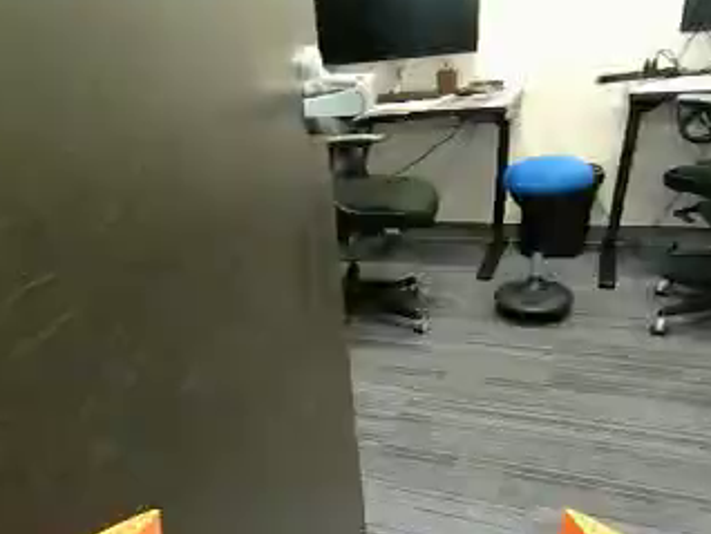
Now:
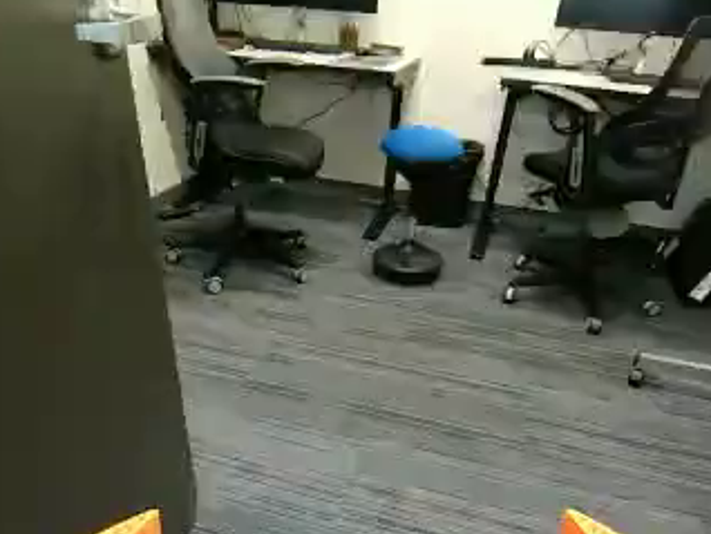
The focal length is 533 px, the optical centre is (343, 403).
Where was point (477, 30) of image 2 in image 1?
[587, 51]
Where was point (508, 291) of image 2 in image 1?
[658, 321]
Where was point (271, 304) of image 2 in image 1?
[394, 359]
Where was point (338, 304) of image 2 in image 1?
[466, 353]
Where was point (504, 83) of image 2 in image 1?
[632, 99]
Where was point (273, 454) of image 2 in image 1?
[432, 531]
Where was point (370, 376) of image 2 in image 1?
[520, 432]
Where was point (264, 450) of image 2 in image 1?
[421, 526]
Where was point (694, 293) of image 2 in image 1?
out of view
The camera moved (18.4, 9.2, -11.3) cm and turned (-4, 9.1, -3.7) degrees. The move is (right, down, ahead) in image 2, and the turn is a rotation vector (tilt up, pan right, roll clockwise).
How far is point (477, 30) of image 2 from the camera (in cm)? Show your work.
In image 1: (587, 51)
Lens distortion: small
Corrected for the turn = (587, 51) rotated by (4, -9.1, 3.7) degrees = (522, 33)
Shift in x = 522 - 477 = 45 px
Pixels from centre = 522 - 343 = 179 px
Depth = (focal length * move right - pixels from centre * move ahead) / shift = (533 * 18.4 - 179 * (-11.3)) / 45 = (9807.2 - (-2022.7)) / 45 = 11829.9 / 45 = 262.9 cm
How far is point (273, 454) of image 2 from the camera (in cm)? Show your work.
In image 1: (432, 531)
Lens distortion: small
Corrected for the turn = (432, 531) rotated by (4, -9.1, 3.7) degrees = (339, 493)
Shift in x = 339 - 273 = 66 px
Pixels from centre = 339 - 343 = -4 px
Depth = (focal length * move right - pixels from centre * move ahead) / shift = (533 * 18.4 - (-4) * (-11.3)) / 66 = (9807.2 - 45.2) / 66 = 9762 / 66 = 147.9 cm
